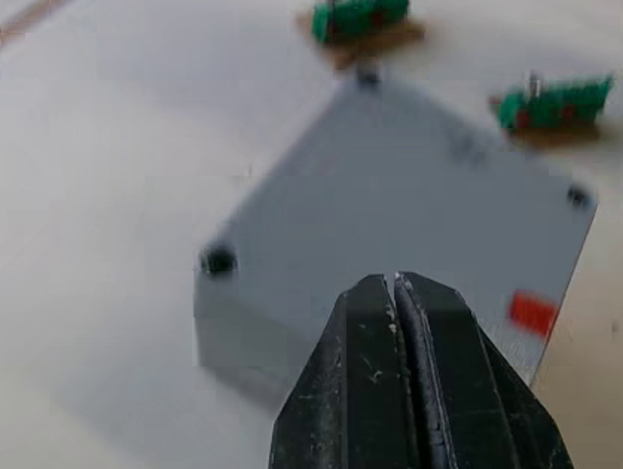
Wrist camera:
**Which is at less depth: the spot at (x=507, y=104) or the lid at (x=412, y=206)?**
the lid at (x=412, y=206)

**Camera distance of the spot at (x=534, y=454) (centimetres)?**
around 6.1 centimetres

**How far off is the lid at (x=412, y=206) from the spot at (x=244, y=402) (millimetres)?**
around 70 millimetres

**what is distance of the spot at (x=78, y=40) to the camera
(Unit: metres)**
around 0.217 metres

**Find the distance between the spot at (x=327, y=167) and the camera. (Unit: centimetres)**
around 13.7 centimetres

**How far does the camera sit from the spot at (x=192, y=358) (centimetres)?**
around 16.1 centimetres

